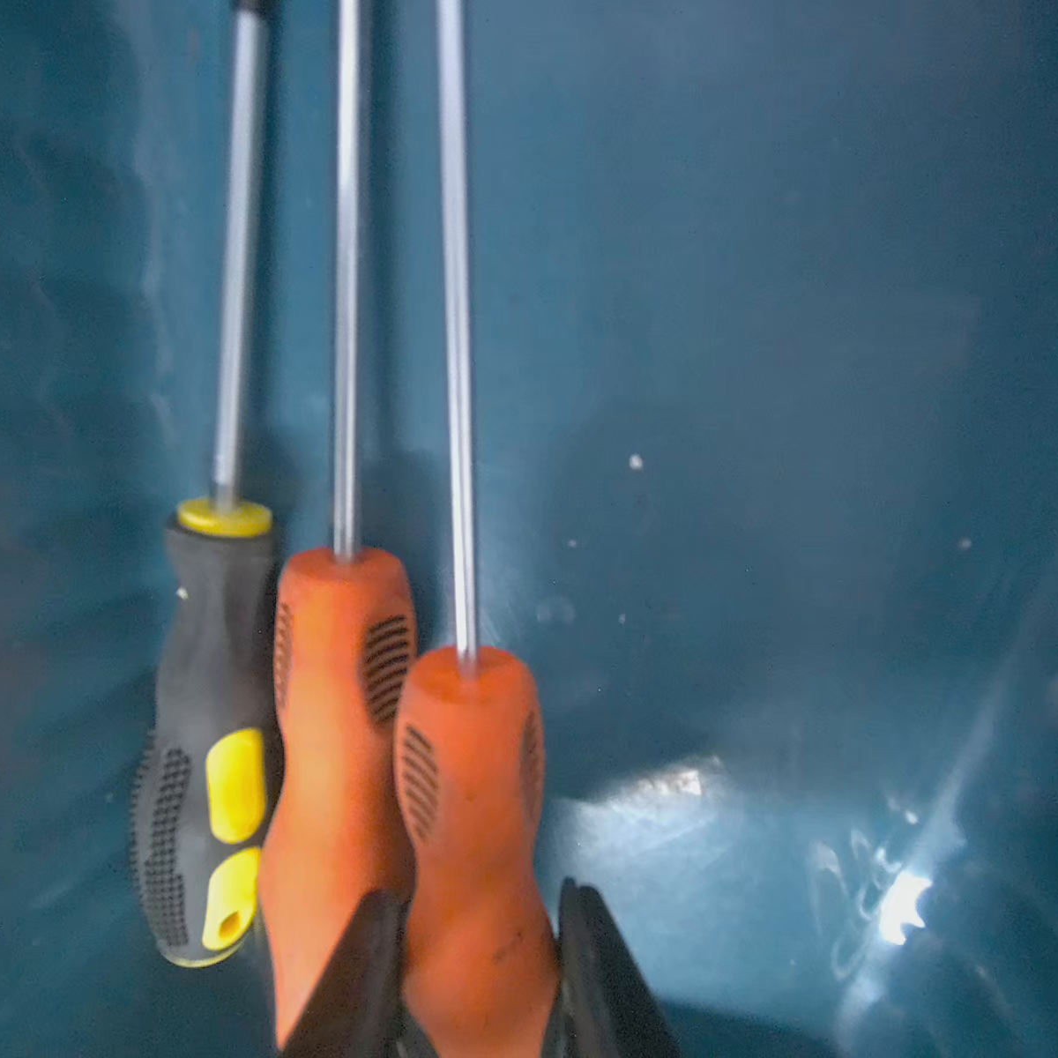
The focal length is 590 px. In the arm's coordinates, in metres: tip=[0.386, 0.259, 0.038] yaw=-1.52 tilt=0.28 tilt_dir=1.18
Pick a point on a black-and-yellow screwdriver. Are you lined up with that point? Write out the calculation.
Black-and-yellow screwdriver: pixel (205, 787)
Where the gripper would land: (513, 798)
Gap right in the image ≈ -0.048 m
Gap up in the image ≈ 0.011 m
Image right, in the arm's axes = (cos(yaw), sin(yaw)) = (cos(-1.52), sin(-1.52)) = (0.051, -0.999)
Image up, in the arm's axes = (-sin(yaw), cos(yaw)) = (0.999, 0.051)
Move = gap right × image right + gap up × image up = -0.048 × (0.051, -0.999) + 0.011 × (0.999, 0.051) = (0.009, 0.049) m
New position = tip + move = (0.386, 0.259) + (0.009, 0.049) = (0.395, 0.308) m
Distance to move = √(0.009² + 0.049²) = 0.050 m
Lined up (within 0.02 m)? 0.050 ≥ 0.02, so no
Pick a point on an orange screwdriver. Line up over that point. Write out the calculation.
Orange screwdriver: pixel (482, 979)
Where the gripper would land: (513, 798)
Gap right in the image ≈ 0.005 m (measured in the arm's xy plane; from this camera angle, the point appears left of the landing spot)
Gap up in the image ≈ 0.011 m (measured in the arm's xy plane; from this camera angle, the point appears below the landing spot)
Image right, in the arm's axes = (cos(yaw), sin(yaw)) = (cos(-1.52), sin(-1.52)) = (0.051, -0.999)
Image up, in the arm's axes = (-sin(yaw), cos(yaw)) = (0.999, 0.051)
Move = gap right × image right + gap up × image up = 0.005 × (0.051, -0.999) + 0.011 × (0.999, 0.051) = (0.011, -0.004) m
New position = tip + move = (0.386, 0.259) + (0.011, -0.004) = (0.397, 0.255) m
Distance to move = √(0.011² + (-0.004)²) = 0.012 m
Lined up to begin with (within 0.02 m)? 0.012 < 0.02, so yes
